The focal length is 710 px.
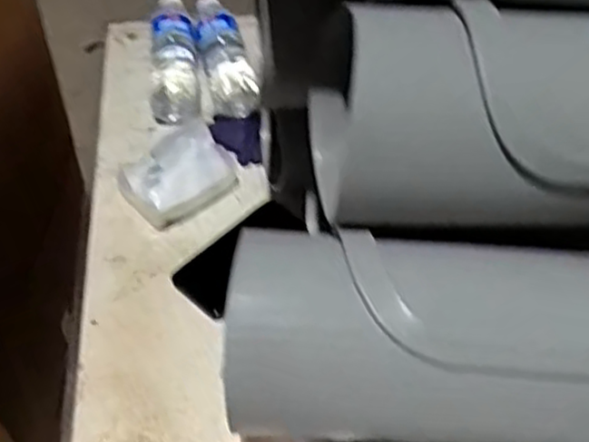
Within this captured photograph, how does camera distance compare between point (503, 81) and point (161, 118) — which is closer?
point (503, 81)

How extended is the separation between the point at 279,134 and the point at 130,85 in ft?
0.889

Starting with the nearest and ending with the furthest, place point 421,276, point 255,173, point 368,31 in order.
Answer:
1. point 368,31
2. point 421,276
3. point 255,173

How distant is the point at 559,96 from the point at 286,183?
37.4 cm

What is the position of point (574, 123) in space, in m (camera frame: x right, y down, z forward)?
(0.192, -0.067, 0.526)

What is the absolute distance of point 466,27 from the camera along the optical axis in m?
0.512

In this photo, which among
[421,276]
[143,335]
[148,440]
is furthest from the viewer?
[143,335]

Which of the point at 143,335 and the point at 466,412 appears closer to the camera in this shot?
the point at 466,412

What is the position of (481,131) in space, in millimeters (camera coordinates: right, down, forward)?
(127, -62, 514)

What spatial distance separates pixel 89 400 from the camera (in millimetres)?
688

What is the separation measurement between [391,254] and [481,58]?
157 millimetres

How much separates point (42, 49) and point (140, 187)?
1.352ft

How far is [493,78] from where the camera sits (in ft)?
1.683

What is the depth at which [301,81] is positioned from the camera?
0.661 m

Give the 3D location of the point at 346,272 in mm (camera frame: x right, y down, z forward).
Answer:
(36, 38, 521)

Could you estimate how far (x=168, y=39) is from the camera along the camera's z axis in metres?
0.990

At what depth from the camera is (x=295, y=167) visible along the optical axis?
83.1 centimetres

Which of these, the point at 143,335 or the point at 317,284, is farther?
the point at 143,335

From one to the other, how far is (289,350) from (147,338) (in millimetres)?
280

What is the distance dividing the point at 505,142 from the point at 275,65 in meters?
0.233

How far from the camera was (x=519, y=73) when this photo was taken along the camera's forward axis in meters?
0.522

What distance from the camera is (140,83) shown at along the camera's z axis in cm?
98.8

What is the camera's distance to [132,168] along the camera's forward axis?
0.833 meters
